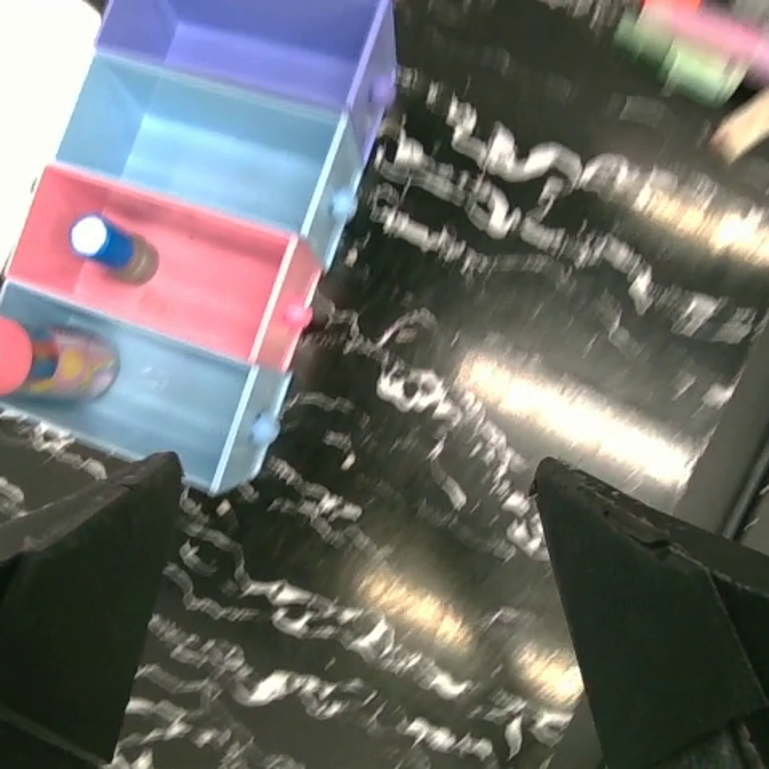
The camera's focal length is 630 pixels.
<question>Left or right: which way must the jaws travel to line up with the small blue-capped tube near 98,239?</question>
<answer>Left.</answer>
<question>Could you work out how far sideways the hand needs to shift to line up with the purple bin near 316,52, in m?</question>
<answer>Left by 0.035 m.</answer>
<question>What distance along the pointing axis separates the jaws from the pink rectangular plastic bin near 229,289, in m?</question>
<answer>0.245 m.</answer>
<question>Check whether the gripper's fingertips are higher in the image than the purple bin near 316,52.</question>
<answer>Nope.</answer>
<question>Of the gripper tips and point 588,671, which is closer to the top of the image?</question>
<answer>The gripper tips.</answer>
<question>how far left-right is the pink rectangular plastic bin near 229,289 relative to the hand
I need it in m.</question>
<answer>Left by 0.092 m.</answer>
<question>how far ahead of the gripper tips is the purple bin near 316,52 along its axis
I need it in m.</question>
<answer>0.370 m.</answer>
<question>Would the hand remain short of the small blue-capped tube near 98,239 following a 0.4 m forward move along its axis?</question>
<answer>Nope.</answer>
